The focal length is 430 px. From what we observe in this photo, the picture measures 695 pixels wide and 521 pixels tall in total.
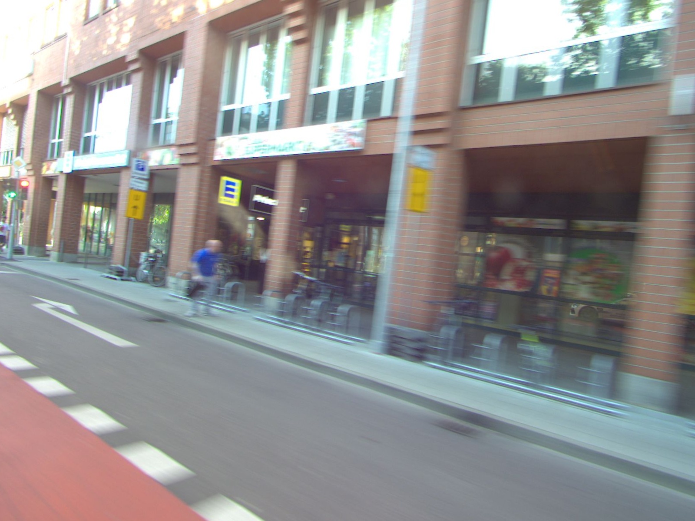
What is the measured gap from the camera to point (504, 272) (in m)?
11.1

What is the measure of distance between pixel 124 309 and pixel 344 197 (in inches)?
298

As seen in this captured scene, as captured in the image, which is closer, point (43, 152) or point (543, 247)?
point (543, 247)

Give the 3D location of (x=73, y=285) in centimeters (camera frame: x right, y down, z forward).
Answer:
(-769, 68, 1177)

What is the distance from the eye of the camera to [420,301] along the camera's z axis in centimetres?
784

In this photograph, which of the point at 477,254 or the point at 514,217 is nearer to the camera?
the point at 514,217

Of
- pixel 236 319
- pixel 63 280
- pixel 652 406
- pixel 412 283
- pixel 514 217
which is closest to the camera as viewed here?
pixel 652 406

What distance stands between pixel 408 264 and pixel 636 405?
13.0 feet

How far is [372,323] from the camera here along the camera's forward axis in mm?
10702

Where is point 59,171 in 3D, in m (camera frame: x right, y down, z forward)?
(-12.17, -3.63, 17.84)

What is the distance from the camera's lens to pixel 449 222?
25.9ft

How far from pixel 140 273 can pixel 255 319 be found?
23.1 ft

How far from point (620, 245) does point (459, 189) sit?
689cm

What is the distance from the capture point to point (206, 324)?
8.40m

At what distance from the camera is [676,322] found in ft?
19.4

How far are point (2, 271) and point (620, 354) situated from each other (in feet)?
57.5

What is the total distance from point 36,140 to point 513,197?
21196mm

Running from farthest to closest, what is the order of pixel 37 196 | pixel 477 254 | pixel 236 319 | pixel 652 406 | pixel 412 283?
pixel 37 196, pixel 477 254, pixel 236 319, pixel 412 283, pixel 652 406

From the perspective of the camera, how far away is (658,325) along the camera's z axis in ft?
19.7

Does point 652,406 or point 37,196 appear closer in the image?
point 652,406

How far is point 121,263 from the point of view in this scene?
1444cm

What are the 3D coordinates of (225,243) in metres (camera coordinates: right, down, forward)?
(-5.85, -0.76, 20.38)

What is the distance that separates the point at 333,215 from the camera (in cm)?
1441
